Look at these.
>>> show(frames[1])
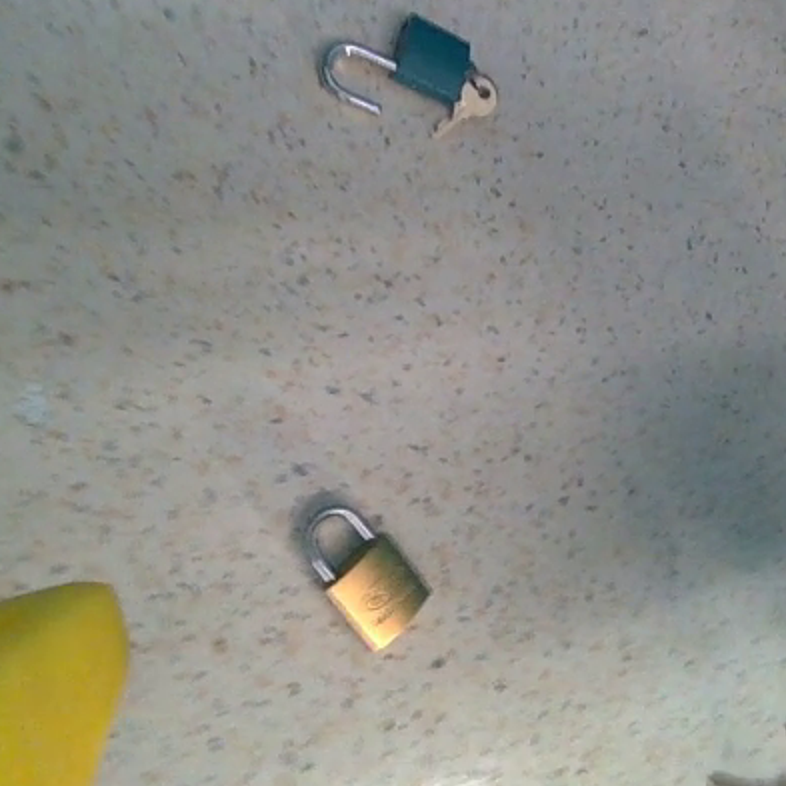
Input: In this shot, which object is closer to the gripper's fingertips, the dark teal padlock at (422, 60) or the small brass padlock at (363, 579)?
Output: small brass padlock
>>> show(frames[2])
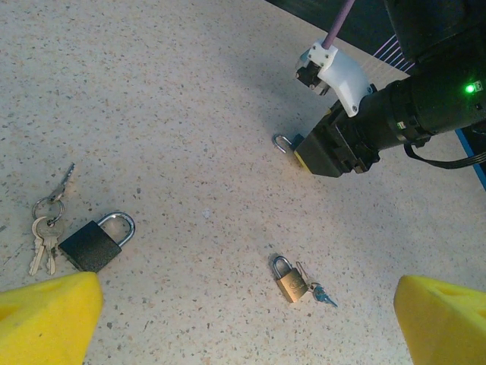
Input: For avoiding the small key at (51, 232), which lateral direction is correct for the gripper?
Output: right
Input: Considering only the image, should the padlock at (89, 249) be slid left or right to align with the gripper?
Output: right
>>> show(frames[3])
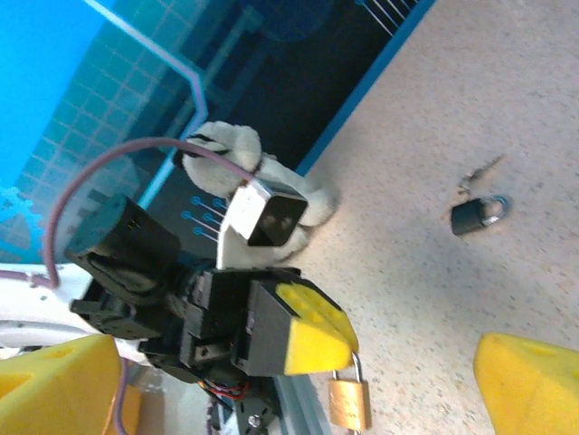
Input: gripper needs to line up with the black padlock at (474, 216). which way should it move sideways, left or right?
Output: right
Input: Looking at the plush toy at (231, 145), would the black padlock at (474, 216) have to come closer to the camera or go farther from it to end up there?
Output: farther
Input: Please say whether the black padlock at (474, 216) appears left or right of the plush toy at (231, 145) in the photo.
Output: right
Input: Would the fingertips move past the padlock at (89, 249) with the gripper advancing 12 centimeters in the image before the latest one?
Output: Yes
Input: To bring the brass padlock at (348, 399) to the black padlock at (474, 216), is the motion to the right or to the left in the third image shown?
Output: right
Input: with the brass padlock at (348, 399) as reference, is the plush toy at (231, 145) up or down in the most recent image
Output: up
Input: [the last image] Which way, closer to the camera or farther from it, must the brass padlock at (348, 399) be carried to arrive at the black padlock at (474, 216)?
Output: farther
